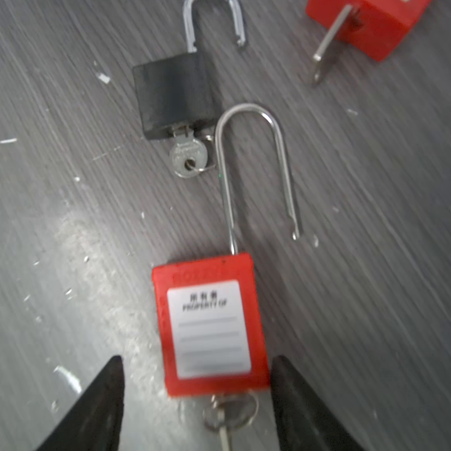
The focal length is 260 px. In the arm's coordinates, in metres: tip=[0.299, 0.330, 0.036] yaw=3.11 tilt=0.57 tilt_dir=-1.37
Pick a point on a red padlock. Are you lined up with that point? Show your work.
Red padlock: pixel (209, 326)
Spot straight below the gripper: (198, 364)
Offset right in the image: about 0.004 m
Offset up in the image: about 0.013 m
Image right, in the arm's axes = (cos(yaw), sin(yaw)) = (cos(3.11), sin(3.11)) = (-1.000, 0.032)
Image up, in the arm's axes = (-sin(yaw), cos(yaw)) = (-0.032, -1.000)
Move = offset right * image right + offset up * image up = 0.004 * (-1.000, 0.032) + 0.013 * (-0.032, -1.000) = (-0.004, -0.013) m
New position = tip + move = (0.299, 0.330) + (-0.004, -0.013) = (0.295, 0.317) m
Length of the move = sqrt((-0.004)^2 + (-0.013)^2) = 0.014 m
Lined up (within 0.02 m)? 0.014 < 0.02, so yes
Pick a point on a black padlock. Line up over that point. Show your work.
Black padlock: pixel (174, 94)
Spot straight below the gripper: (198, 364)
Offset right in the image: about -0.010 m
Offset up in the image: about 0.100 m
Image right, in the arm's axes = (cos(yaw), sin(yaw)) = (cos(3.11), sin(3.11)) = (-1.000, 0.032)
Image up, in the arm's axes = (-sin(yaw), cos(yaw)) = (-0.032, -1.000)
Move = offset right * image right + offset up * image up = -0.010 * (-1.000, 0.032) + 0.100 * (-0.032, -1.000) = (0.007, -0.100) m
New position = tip + move = (0.299, 0.330) + (0.007, -0.100) = (0.306, 0.230) m
Length of the move = sqrt(0.007^2 + (-0.100)^2) = 0.100 m
Lined up already (within 0.02 m)? 0.100 >= 0.02, so no
